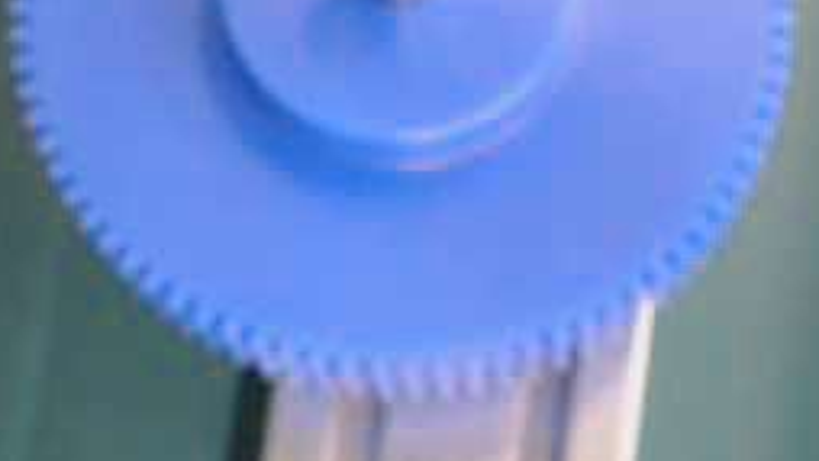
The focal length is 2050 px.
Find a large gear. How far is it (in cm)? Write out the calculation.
Location: (407, 185)
Endpoints: (20, 77), (788, 77)
Span in the image = 788 - 20 = 768 px
True span ≈ 12.4 cm
Depth = focal length * true span / span in the image = 2050 * 12.4 / 768 = 33.1 cm
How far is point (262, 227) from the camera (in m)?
0.325
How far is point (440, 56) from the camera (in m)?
0.322
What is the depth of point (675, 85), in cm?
33.2
